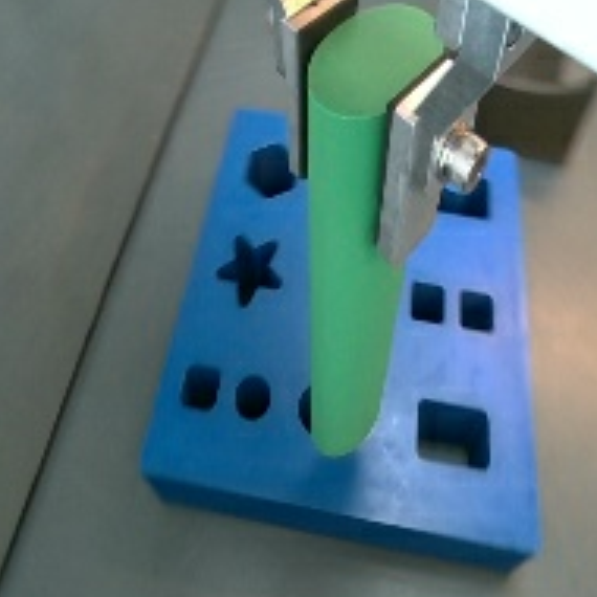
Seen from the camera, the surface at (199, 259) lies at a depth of 346 mm.
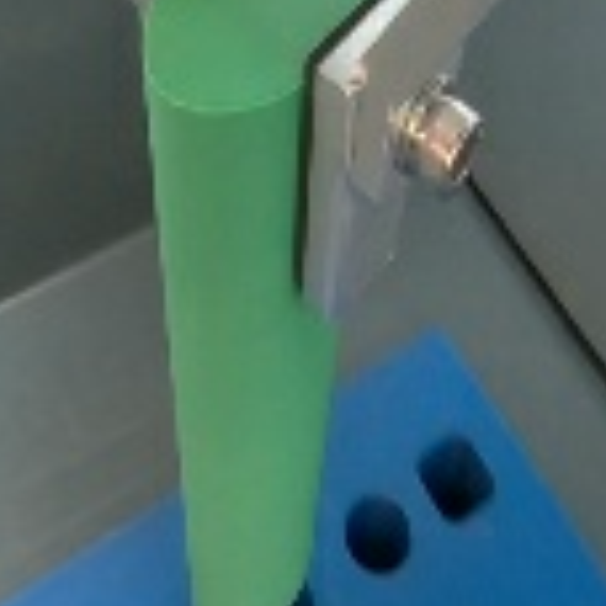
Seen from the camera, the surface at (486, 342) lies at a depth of 383 mm.
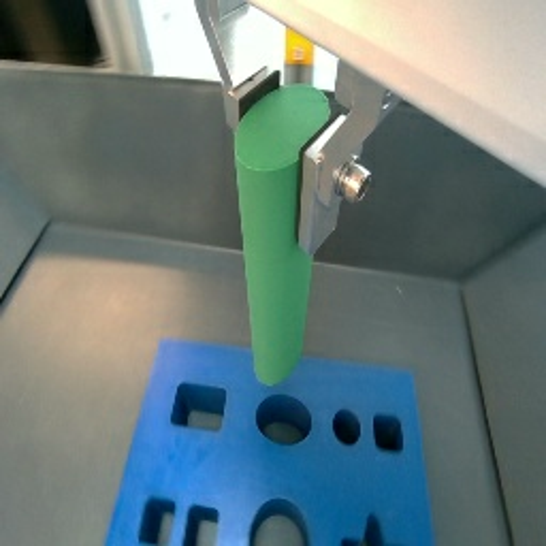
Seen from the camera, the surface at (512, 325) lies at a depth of 326 mm.
